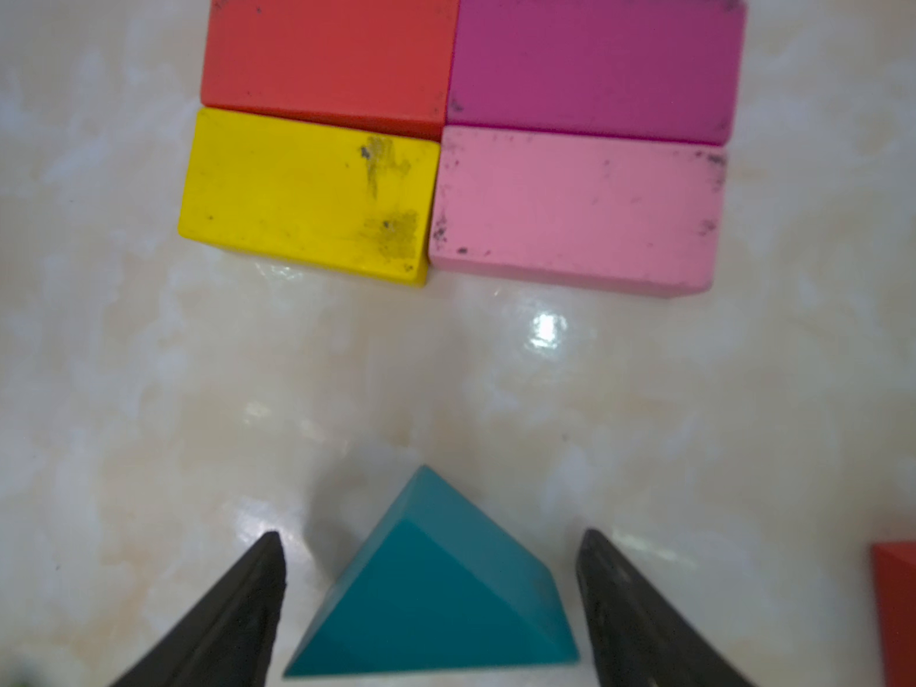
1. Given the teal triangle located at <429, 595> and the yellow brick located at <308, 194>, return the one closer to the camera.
the teal triangle
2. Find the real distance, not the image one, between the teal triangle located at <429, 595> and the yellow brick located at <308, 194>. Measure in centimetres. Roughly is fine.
roughly 8 cm
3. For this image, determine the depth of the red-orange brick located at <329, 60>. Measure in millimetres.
roughly 92 mm
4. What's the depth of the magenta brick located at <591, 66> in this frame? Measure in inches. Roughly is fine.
roughly 3 in
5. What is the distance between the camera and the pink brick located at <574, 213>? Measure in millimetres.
roughly 85 mm
